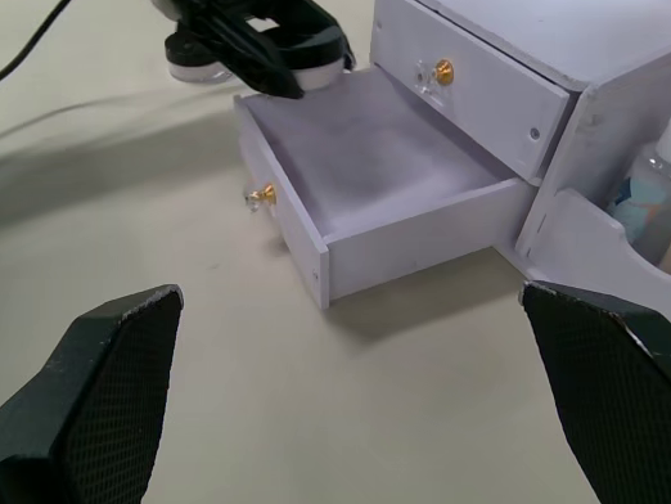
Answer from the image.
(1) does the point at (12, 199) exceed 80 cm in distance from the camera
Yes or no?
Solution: No
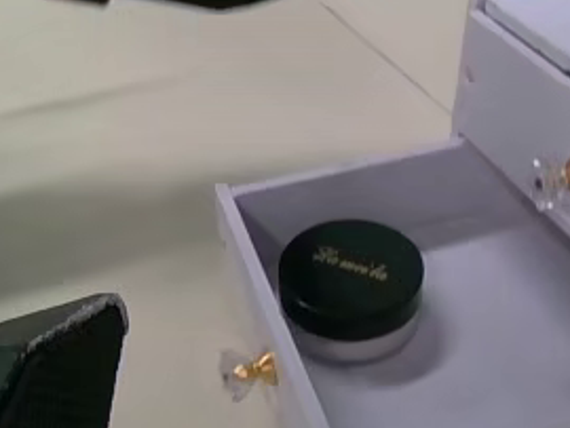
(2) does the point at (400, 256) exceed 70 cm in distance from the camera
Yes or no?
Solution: No
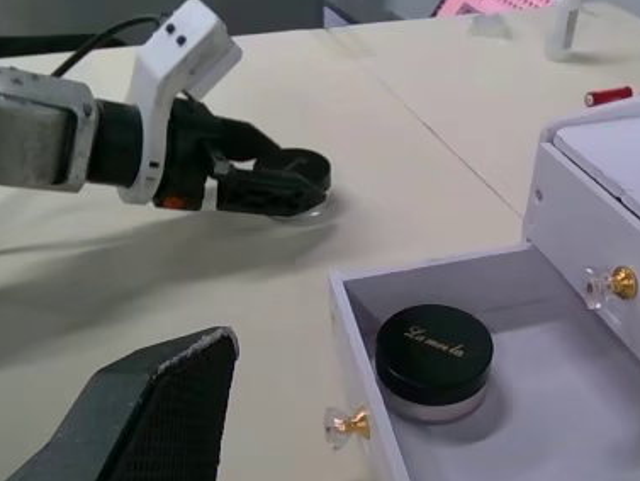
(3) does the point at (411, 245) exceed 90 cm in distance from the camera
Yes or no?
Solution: No
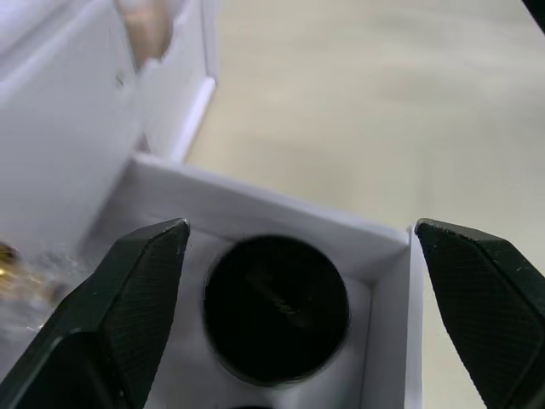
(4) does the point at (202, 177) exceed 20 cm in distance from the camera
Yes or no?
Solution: No
